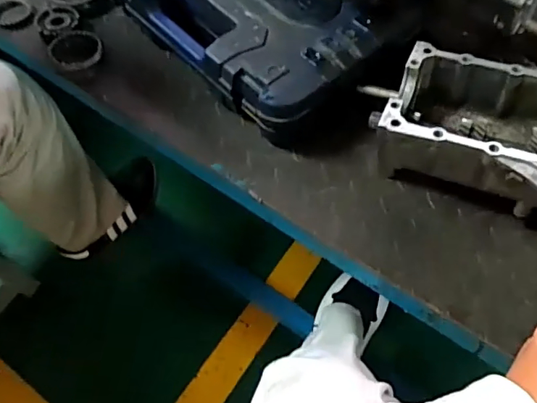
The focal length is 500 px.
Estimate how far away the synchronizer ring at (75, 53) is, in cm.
62.6
